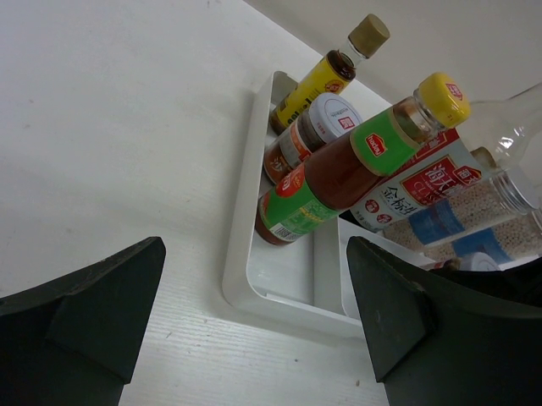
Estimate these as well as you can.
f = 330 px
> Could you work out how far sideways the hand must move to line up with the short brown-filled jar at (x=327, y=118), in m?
0.059 m right.
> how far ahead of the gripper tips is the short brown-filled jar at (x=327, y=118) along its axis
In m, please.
0.158 m.
